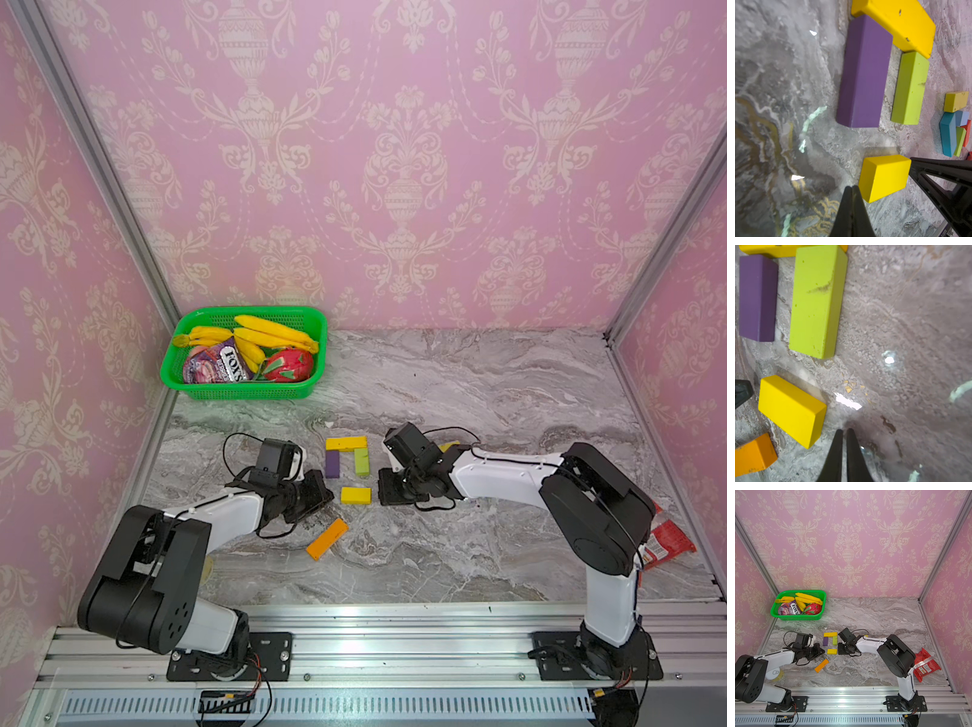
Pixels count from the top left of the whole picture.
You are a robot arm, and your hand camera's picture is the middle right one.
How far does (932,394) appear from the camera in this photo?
76 millimetres

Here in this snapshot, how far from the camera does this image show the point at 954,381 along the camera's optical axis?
7.2 cm

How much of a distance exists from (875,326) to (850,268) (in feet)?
0.125

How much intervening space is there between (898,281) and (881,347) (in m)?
0.035

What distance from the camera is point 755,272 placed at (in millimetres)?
95

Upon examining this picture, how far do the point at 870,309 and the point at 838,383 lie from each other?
51mm

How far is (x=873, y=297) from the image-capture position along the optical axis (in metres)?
0.080

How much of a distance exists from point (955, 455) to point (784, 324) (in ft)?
0.464

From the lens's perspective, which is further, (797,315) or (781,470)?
(781,470)

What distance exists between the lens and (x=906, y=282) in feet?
0.240

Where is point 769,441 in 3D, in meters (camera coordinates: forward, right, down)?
(0.136, -0.090, 0.077)

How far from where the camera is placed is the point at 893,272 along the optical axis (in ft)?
0.245

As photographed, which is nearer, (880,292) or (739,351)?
(880,292)

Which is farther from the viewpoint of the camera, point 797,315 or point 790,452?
point 790,452

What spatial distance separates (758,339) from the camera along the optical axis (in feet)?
0.340

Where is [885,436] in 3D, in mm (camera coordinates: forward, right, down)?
(89, 20, 44)

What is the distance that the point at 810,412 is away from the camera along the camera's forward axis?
91 millimetres
